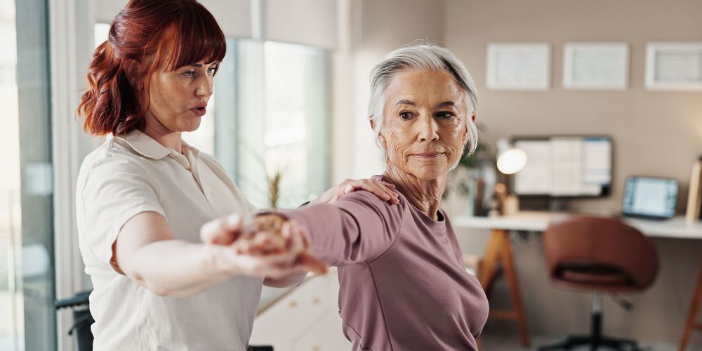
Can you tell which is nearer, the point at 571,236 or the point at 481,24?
the point at 571,236

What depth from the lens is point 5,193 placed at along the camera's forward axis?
1.76m

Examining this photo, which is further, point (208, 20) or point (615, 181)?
point (615, 181)

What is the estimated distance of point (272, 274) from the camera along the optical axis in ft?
2.14

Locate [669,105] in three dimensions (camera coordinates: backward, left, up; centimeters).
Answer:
(-446, -208, 46)

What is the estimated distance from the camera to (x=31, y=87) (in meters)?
1.80

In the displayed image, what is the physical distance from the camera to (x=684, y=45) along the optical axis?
14.4 ft

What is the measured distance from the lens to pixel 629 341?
4398mm

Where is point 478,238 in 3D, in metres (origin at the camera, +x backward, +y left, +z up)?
(-4.85, -0.90, -0.45)

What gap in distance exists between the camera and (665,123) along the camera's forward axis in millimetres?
4469

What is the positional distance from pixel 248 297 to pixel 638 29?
13.0 ft

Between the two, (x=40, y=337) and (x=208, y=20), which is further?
(x=40, y=337)

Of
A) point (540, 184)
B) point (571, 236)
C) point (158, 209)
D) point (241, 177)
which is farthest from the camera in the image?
point (540, 184)

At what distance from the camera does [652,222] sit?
4.22 metres

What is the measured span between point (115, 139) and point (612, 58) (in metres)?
4.02

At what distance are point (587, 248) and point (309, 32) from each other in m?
1.97

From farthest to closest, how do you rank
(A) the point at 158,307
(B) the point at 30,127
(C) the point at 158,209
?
(B) the point at 30,127 > (A) the point at 158,307 > (C) the point at 158,209

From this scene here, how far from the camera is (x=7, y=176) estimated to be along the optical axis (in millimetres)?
1752

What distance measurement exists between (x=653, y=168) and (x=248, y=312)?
389 centimetres

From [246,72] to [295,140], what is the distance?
0.67m

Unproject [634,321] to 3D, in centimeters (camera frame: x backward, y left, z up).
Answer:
(-464, -192, -99)

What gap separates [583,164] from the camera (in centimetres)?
457

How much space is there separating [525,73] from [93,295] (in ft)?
12.8
